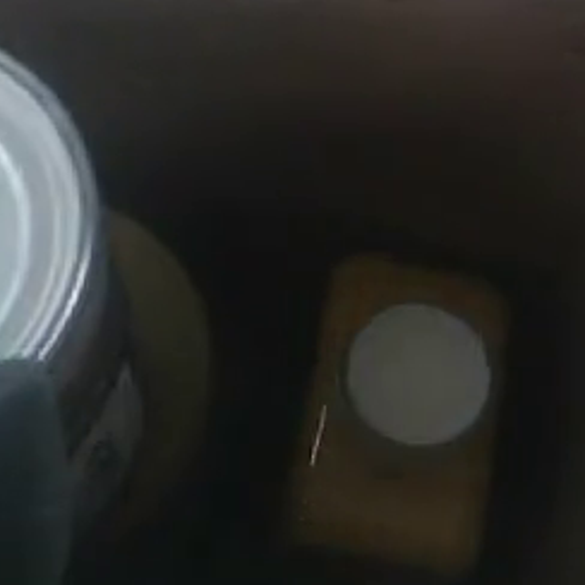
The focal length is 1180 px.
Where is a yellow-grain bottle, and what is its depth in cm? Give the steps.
Pixel: (377, 499)
Opposite edges: (376, 561), (432, 271)
Size in pixels = sqrt((432 - 376)^2 + (561 - 271)^2) = 295 px
True size ≈ 7.4 cm
Depth = focal length * true size / size in pixels = 1180 * 7.4 / 295 = 29.6 cm
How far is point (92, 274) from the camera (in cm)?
17.2
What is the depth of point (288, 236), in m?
0.33
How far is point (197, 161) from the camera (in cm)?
28.4
